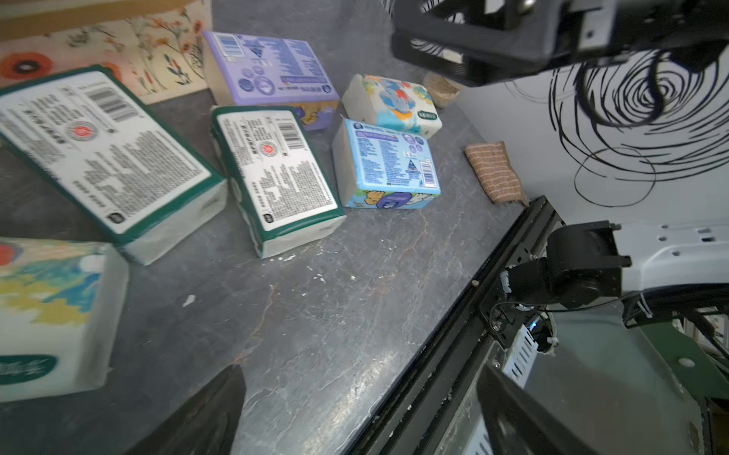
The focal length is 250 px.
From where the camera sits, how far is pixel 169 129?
0.737 ft

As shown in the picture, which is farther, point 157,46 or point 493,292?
point 493,292

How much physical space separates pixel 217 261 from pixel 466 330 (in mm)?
322

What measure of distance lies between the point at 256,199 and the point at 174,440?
194 millimetres

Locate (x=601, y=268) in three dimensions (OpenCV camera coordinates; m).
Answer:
(0.275, 0.041, 0.291)

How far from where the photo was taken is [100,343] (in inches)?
6.87

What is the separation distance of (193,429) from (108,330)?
184 millimetres

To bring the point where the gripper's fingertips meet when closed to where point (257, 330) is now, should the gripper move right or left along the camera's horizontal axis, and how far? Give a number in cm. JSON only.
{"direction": "left", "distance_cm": 10.0}

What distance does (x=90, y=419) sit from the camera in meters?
0.18

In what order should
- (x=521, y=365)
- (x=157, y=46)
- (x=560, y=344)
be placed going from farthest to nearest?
(x=560, y=344) → (x=521, y=365) → (x=157, y=46)

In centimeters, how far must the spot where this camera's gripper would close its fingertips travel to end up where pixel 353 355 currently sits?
19.7

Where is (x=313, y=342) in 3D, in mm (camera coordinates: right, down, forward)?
(-50, 108, 263)

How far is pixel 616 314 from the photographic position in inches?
21.69

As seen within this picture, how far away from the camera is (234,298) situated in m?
0.25

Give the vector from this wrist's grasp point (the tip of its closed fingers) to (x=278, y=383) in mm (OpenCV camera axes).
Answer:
(-78, 82, 141)

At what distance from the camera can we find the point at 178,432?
6.3 centimetres

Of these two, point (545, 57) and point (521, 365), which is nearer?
point (545, 57)

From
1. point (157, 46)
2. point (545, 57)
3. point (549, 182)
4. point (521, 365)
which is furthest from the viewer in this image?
point (549, 182)

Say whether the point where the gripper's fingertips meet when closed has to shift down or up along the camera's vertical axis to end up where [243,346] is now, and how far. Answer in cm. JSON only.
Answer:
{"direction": "down", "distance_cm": 5.0}

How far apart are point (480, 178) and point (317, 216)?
1.279 feet

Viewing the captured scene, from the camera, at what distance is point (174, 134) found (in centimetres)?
22.5

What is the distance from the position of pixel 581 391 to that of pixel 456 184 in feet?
1.23

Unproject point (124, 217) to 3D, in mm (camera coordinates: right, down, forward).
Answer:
(-172, -9, 185)

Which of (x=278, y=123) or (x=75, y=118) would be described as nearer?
(x=75, y=118)

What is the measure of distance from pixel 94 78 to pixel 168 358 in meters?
0.23

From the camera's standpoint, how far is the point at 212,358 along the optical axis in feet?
0.73

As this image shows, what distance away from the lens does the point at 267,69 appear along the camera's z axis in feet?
0.97
